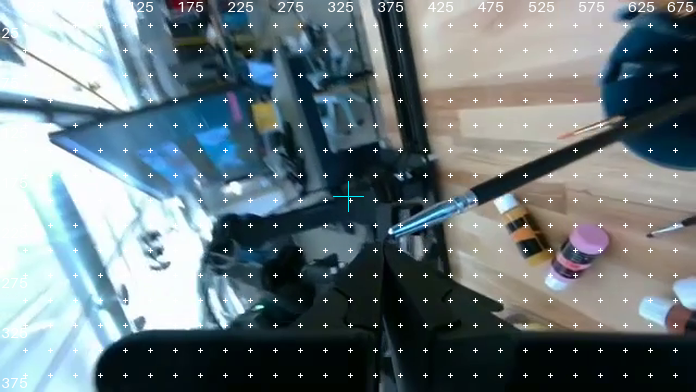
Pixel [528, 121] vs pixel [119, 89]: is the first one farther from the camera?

no

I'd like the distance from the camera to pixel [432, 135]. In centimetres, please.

Approximately 65.2 cm.

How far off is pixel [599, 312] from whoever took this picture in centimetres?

Looks like 41.7 cm.

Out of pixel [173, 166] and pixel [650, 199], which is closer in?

Pixel [650, 199] sits closer.

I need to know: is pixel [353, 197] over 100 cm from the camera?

no

